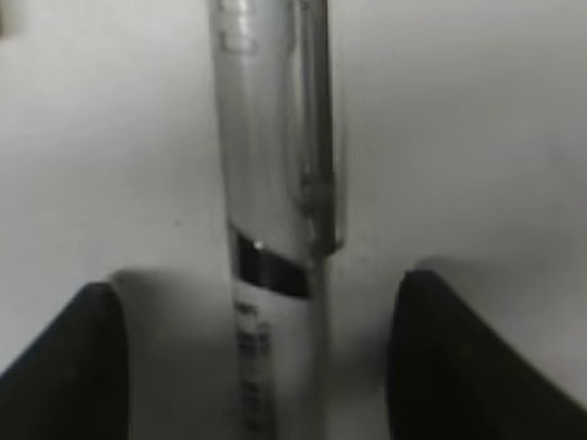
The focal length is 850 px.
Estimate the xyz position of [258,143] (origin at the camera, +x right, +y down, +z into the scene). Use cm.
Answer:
(-0.5, -1.0, 11.1)

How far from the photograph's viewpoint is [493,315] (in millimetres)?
120

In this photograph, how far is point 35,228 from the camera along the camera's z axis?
0.119 metres

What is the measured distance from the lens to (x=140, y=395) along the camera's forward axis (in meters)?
0.125

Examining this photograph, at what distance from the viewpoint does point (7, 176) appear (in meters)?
0.118

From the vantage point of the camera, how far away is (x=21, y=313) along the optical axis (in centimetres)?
12.3

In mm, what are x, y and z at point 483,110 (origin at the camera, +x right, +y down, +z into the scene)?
(25, -15, 113)

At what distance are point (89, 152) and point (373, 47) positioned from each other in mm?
41

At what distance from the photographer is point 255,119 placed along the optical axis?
11.0 cm

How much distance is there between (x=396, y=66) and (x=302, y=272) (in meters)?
0.030

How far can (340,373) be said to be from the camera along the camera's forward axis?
124 millimetres

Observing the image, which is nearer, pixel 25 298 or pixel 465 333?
pixel 465 333

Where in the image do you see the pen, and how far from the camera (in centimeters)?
(277, 220), 11.1 centimeters

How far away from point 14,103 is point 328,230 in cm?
4.6

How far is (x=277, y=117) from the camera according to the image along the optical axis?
11.1 cm

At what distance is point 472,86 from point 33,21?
0.059 m
